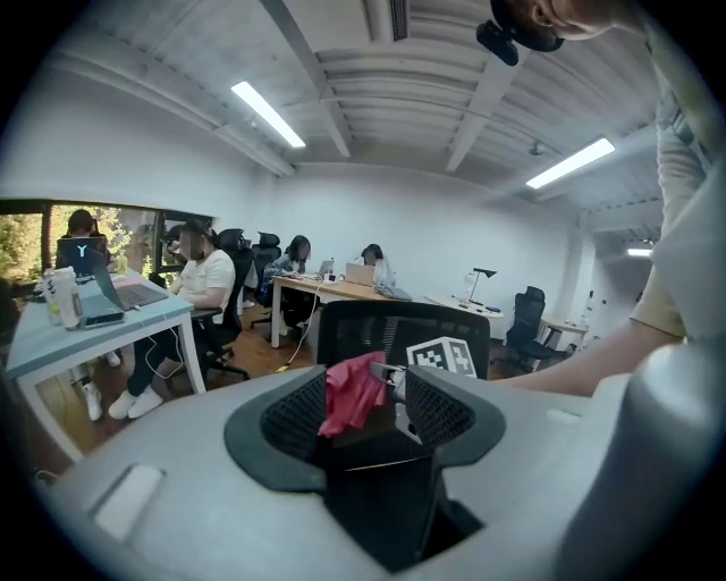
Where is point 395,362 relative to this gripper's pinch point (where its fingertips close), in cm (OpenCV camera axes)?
(6.5, 12.8, 27.9)

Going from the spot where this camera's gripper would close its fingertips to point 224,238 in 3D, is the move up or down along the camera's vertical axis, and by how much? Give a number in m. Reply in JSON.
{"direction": "up", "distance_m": 0.407}

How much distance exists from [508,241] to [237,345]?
3990 mm

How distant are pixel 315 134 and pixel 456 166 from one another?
2287mm

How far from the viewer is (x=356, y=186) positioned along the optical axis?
257.8 centimetres

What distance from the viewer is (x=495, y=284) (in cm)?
244.7

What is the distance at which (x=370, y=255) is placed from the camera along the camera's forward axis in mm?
1979

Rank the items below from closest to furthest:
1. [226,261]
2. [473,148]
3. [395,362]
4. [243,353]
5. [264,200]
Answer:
[395,362], [226,261], [243,353], [473,148], [264,200]

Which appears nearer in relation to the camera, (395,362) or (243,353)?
(395,362)

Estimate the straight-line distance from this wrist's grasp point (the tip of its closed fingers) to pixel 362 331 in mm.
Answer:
278

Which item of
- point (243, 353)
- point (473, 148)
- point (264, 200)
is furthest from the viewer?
point (264, 200)

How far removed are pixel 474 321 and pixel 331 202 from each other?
9.383 feet

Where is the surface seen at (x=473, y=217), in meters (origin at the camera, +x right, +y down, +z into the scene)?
(1.719, -1.112, 2.338)

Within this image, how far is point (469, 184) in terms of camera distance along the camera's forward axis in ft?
7.383

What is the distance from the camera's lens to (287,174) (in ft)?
8.715

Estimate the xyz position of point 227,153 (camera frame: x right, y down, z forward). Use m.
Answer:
(-2.256, -2.195, 1.907)

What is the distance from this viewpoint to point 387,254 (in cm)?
268.5

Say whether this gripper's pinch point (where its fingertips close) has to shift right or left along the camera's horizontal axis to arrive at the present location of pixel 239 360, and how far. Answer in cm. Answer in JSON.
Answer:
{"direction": "left", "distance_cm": 113.5}

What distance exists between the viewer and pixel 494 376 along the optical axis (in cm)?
162.9

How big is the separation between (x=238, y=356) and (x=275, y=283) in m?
0.780

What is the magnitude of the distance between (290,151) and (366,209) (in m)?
1.889

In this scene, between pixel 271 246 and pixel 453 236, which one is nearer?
pixel 271 246

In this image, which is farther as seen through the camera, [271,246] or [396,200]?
[396,200]

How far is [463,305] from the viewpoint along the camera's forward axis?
5.632 ft

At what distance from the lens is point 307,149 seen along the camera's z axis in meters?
2.486

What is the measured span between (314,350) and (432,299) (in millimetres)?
1396

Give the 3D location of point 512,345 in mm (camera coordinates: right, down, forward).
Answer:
(1894, 752, 1742)
